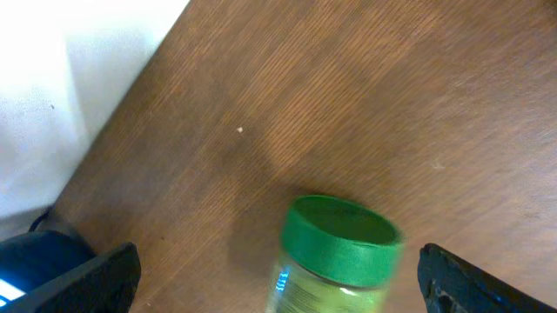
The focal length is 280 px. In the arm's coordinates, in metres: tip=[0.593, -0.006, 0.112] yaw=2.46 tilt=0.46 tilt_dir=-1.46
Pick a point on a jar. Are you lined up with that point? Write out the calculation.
Jar: at (342, 239)
Where the gripper would land: (329, 188)
Error right in the picture: about 0.015 m
Error up in the picture: about -0.017 m
Picture right, in the arm's axes = (cos(yaw), sin(yaw)) = (cos(2.46), sin(2.46)) = (-0.777, 0.630)
Picture up, in the arm's axes = (-sin(yaw), cos(yaw)) = (-0.630, -0.777)
Move = error right * picture right + error up * picture up = 0.015 * (-0.777, 0.630) + (-0.017) * (-0.630, -0.777) = (-0.001, 0.023) m
Goal = tip + move = (0.593, -0.006) + (-0.001, 0.023) = (0.592, 0.017) m
Length of the move = sqrt((-0.001)^2 + 0.023^2) = 0.023 m
Lined up (within 0.02 m)? 0.023 >= 0.02, so no
